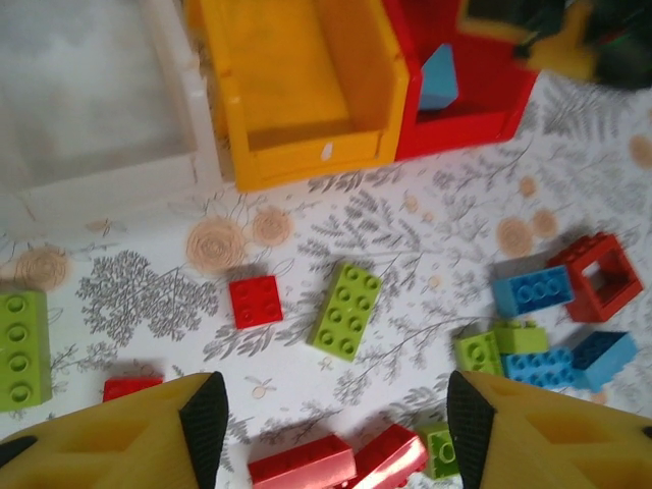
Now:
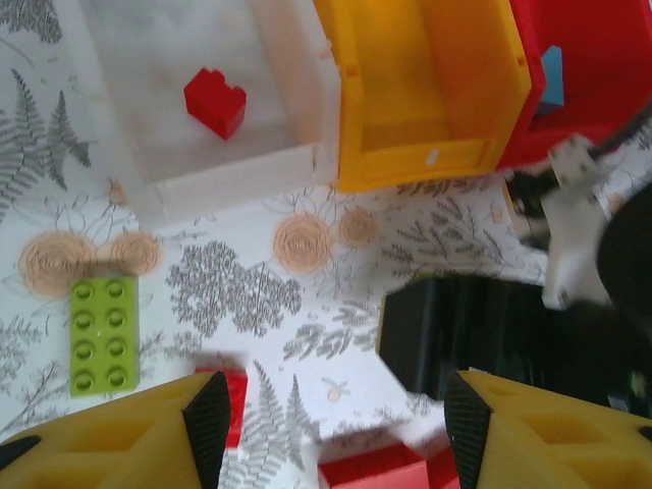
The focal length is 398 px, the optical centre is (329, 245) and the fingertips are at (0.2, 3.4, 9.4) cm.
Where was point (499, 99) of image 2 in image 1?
[384, 92]
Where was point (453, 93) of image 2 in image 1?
[352, 94]
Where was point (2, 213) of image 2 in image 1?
out of view
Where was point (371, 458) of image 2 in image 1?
[301, 452]
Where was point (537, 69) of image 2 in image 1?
[413, 63]
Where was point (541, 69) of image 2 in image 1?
[421, 64]
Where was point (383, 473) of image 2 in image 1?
[308, 465]
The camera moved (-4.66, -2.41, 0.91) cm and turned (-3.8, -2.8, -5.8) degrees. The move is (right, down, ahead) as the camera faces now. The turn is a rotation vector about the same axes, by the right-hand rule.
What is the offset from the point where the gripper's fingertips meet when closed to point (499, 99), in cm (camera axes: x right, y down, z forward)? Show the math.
Match in image 1: (384, 92)
Lens distortion: small
Without the rotation = (384, 92) rotated by (3.8, 2.8, 5.8) degrees = (423, 67)
Parallax in x = 423 - 499 = -76 px
Pixels from centre = 423 - 329 = 94 px
Depth = (focal length * move right - pixels from centre * move ahead) / parallax = (398 * (-4.66) - 94 * 0.91) / (-76) = (-1854.68 - 85.54) / (-76) = -1940.22 / (-76) = 25.5 cm
Right of the camera = (x - centre x) * depth / focal length = (499 - 329) * 25.5 / 398 = 10.9 cm
Down from the camera = (y - centre y) * depth / focal length = (99 - 245) * 25.5 / 398 = -9.4 cm
Offset = (right, down, depth) - fingertips = (10.9, -9.4, 25.5) - (0.2, 3.4, 9.4) = (10.7, -12.8, 16.1) cm
Between the fingers? no
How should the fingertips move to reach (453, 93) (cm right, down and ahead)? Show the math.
Match in image 1: (352, 94)
Lens distortion: small
Without the rotation = (352, 94) rotated by (3.8, 2.8, 5.8) degrees = (390, 66)
Parallax in x = 390 - 453 = -63 px
Pixels from centre = 390 - 329 = 61 px
Depth = (focal length * move right - pixels from centre * move ahead) / parallax = (398 * (-4.66) - 61 * 0.91) / (-63) = (-1854.68 - 55.51) / (-63) = -1910.19 / (-63) = 30.3 cm
Right of the camera = (x - centre x) * depth / focal length = (453 - 329) * 30.3 / 398 = 9.4 cm
Down from the camera = (y - centre y) * depth / focal length = (93 - 245) * 30.3 / 398 = -11.6 cm
Offset = (right, down, depth) - fingertips = (9.4, -11.6, 30.3) - (0.2, 3.4, 9.4) = (9.2, -15.0, 20.9) cm
Between the fingers? no
